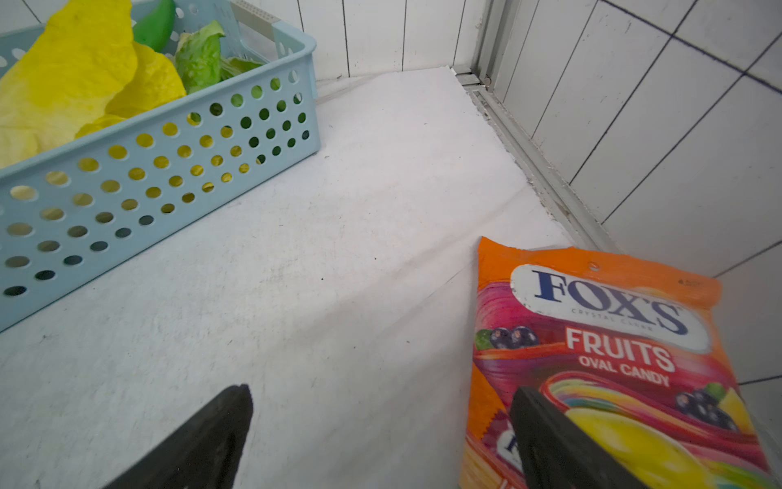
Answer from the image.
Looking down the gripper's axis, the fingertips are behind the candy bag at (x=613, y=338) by 1.7 inches.
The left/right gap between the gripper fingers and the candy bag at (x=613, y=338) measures 4.7 inches to the right.
